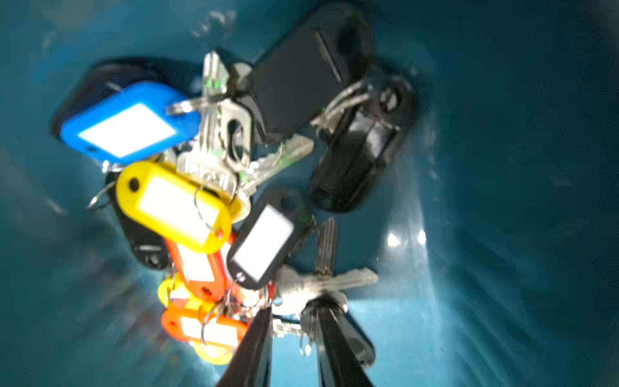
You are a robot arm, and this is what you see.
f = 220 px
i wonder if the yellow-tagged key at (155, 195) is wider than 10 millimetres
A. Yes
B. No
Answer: A. Yes
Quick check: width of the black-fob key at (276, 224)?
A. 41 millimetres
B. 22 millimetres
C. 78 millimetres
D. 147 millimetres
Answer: B. 22 millimetres
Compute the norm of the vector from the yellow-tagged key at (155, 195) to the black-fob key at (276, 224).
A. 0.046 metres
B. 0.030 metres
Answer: A. 0.046 metres
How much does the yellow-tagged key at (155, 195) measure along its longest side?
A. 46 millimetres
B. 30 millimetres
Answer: A. 46 millimetres
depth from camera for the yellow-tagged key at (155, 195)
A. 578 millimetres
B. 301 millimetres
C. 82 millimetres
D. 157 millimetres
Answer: C. 82 millimetres
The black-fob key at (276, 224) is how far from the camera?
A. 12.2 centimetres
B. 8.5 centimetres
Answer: B. 8.5 centimetres
